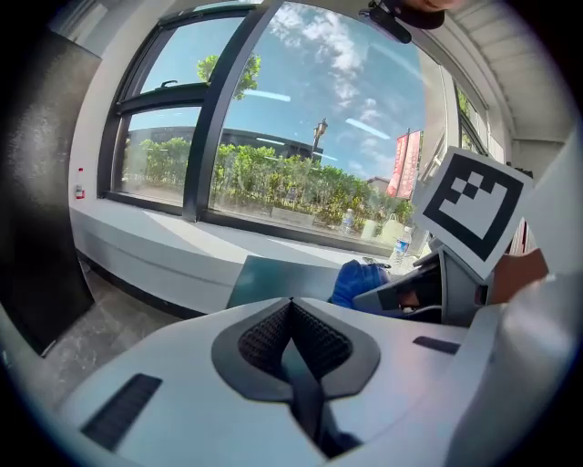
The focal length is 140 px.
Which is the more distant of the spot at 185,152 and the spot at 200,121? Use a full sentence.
Of the spot at 185,152 and the spot at 200,121, the more distant from the viewpoint is the spot at 185,152.
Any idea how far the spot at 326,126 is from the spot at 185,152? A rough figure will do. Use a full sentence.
distance from the spot at 326,126 to the spot at 185,152 is roughly 79 centimetres
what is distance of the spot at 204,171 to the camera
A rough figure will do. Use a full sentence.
From the lens, the spot at 204,171 is about 56 centimetres away.
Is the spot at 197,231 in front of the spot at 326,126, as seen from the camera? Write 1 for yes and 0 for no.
1
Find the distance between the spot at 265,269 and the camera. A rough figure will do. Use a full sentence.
The distance from the camera to the spot at 265,269 is 23 centimetres.
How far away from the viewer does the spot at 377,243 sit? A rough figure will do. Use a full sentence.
Looking through the camera, the spot at 377,243 is about 87 centimetres away.
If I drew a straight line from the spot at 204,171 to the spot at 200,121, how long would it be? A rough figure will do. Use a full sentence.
The estimated distance from the spot at 200,121 to the spot at 204,171 is 23 centimetres.
